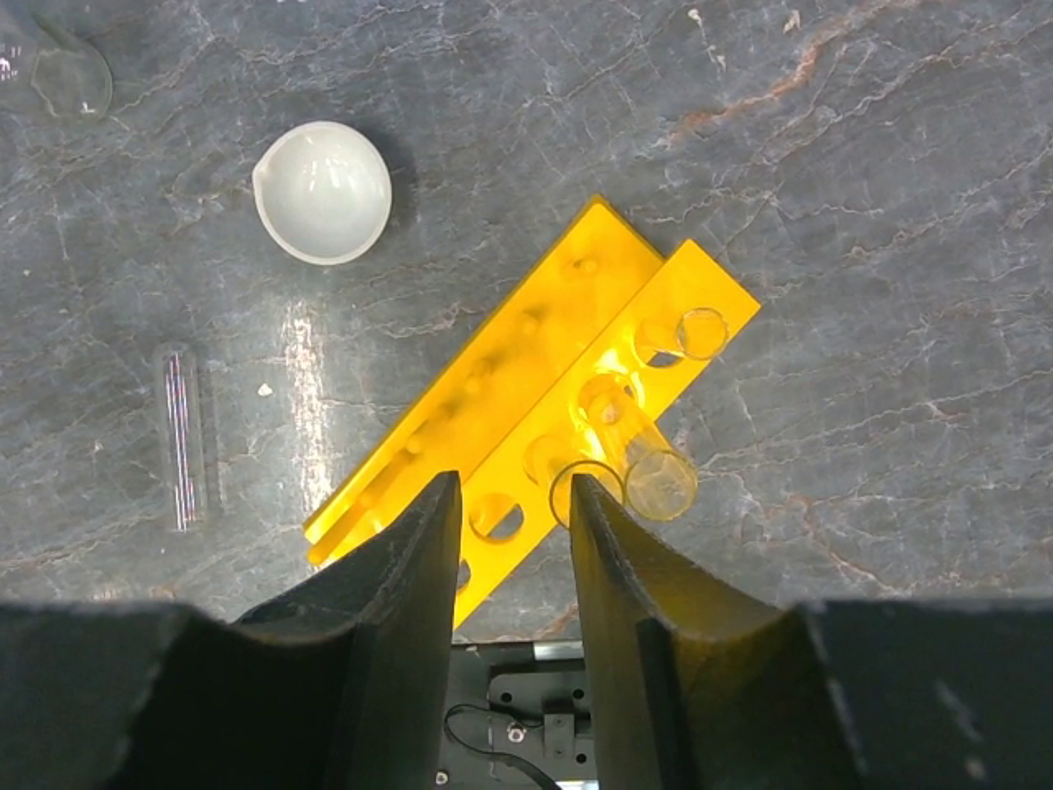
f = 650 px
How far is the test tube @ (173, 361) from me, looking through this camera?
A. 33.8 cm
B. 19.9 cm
A
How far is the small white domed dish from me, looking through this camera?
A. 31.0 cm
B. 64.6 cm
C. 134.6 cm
A
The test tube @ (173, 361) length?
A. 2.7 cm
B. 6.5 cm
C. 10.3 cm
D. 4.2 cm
C
